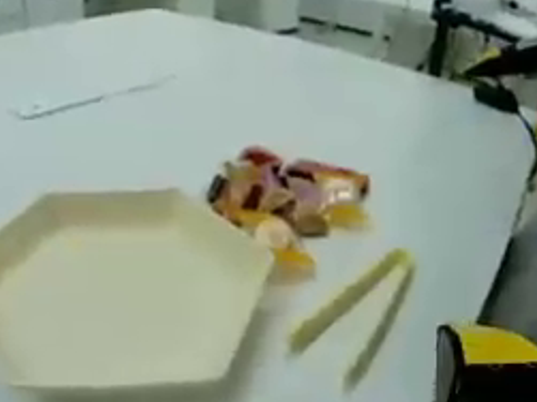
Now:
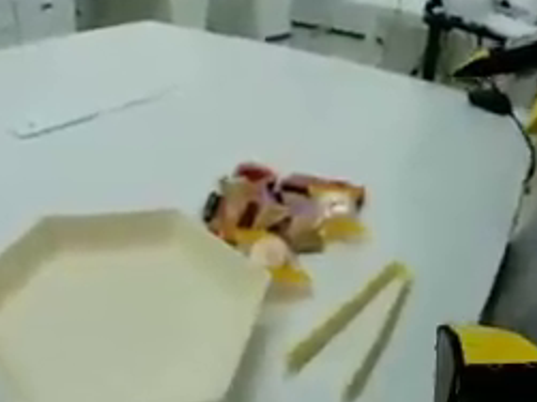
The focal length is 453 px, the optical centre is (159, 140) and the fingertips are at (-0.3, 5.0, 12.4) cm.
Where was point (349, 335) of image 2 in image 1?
[353, 318]
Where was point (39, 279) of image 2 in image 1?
[39, 254]
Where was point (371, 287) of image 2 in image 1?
[374, 272]
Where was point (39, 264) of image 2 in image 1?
[39, 240]
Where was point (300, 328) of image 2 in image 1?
[303, 309]
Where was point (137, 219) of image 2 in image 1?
[140, 198]
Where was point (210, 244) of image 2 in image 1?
[214, 225]
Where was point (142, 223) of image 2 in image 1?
[144, 202]
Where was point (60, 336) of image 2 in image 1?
[59, 311]
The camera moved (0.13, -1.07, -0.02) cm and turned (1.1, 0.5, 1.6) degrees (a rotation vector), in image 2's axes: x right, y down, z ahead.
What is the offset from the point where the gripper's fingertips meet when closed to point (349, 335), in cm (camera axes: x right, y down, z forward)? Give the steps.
Same point in image 1: (353, 318)
Lens distortion: too large to triangulate
Estimated depth ≈ 28.4 cm
Right of the camera ≈ 13.7 cm
Down from the camera ≈ 14.1 cm
From the fingertips = (right, down, depth) - fingertips = (13.7, 14.1, 28.4) - (-0.3, 5.0, 12.4) = (14.0, 9.1, 16.0) cm
Between the fingers? no
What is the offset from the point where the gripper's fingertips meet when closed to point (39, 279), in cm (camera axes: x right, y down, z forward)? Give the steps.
Same point in image 1: (39, 254)
Lens distortion: too large to triangulate
Estimated depth ≈ 34.3 cm
Right of the camera ≈ -9.7 cm
Down from the camera ≈ 11.2 cm
From the fingertips = (right, down, depth) - fingertips = (-9.7, 11.2, 34.3) - (-0.3, 5.0, 12.4) = (-9.4, 6.2, 21.9) cm
Between the fingers? no
